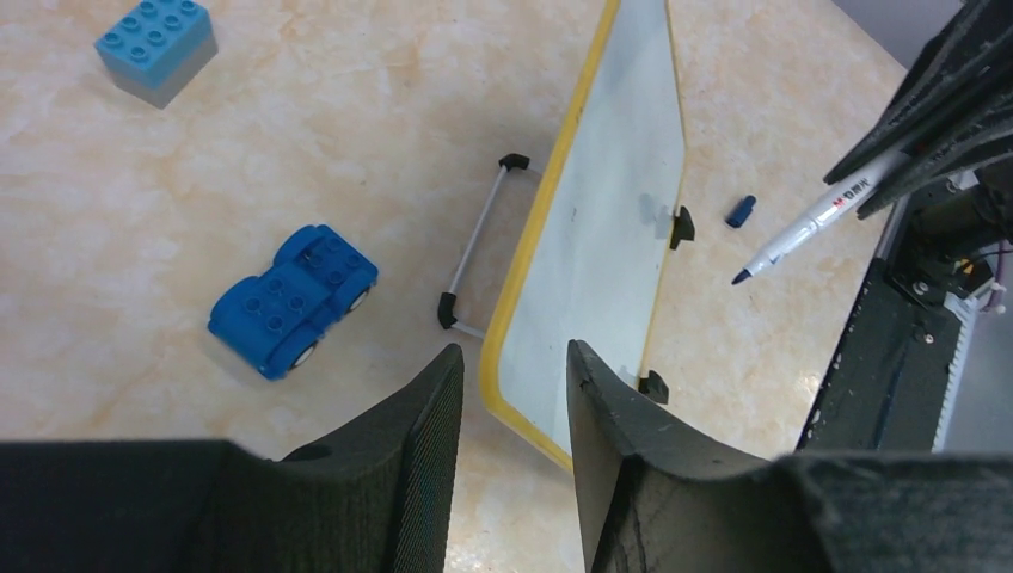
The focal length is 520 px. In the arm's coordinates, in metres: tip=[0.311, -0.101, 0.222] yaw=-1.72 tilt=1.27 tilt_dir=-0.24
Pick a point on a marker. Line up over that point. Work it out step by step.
Marker: at (853, 190)
Spot straight below the gripper: (489, 375)
Offset right in the picture ≈ 0.123 m
Offset up in the picture ≈ 0.065 m
Picture right, in the arm's axes = (cos(yaw), sin(yaw)) = (cos(-1.72), sin(-1.72)) = (-0.149, -0.989)
Picture up, in the arm's axes = (-sin(yaw), cos(yaw)) = (0.989, -0.149)
Move = offset right · picture right + offset up · picture up = 0.123 · (-0.149, -0.989) + 0.065 · (0.989, -0.149) = (0.046, -0.131) m
Goal = tip + move = (0.311, -0.101) + (0.046, -0.131) = (0.357, -0.232) m
Length of the move = √(0.046² + (-0.131)²) = 0.139 m
Lined up already (within 0.02 m)? 0.139 ≥ 0.02, so no
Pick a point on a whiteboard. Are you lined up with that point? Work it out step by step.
Whiteboard: at (578, 293)
Spot straight below the gripper: (489, 375)
Offset right in the picture ≈ 0.052 m
Offset up in the picture ≈ 0.051 m
Picture right, in the arm's axes = (cos(yaw), sin(yaw)) = (cos(-1.72), sin(-1.72)) = (-0.149, -0.989)
Picture up, in the arm's axes = (-sin(yaw), cos(yaw)) = (0.989, -0.149)
Move = offset right · picture right + offset up · picture up = 0.052 · (-0.149, -0.989) + 0.051 · (0.989, -0.149) = (0.043, -0.059) m
Goal = tip + move = (0.311, -0.101) + (0.043, -0.059) = (0.354, -0.160) m
Length of the move = √(0.043² + (-0.059)²) = 0.073 m
Lined up (within 0.02 m)? 0.073 ≥ 0.02, so no
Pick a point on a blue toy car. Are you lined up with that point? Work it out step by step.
Blue toy car: at (276, 310)
Spot straight below the gripper: (489, 375)
Offset right in the picture ≈ -0.095 m
Offset up in the picture ≈ 0.060 m
Picture right, in the arm's axes = (cos(yaw), sin(yaw)) = (cos(-1.72), sin(-1.72)) = (-0.149, -0.989)
Picture up, in the arm's axes = (-sin(yaw), cos(yaw)) = (0.989, -0.149)
Move = offset right · picture right + offset up · picture up = -0.095 · (-0.149, -0.989) + 0.060 · (0.989, -0.149) = (0.073, 0.085) m
Goal = tip + move = (0.311, -0.101) + (0.073, 0.085) = (0.384, -0.016) m
Length of the move = √(0.073² + 0.085²) = 0.112 m
Lined up (within 0.02 m)? 0.112 ≥ 0.02, so no
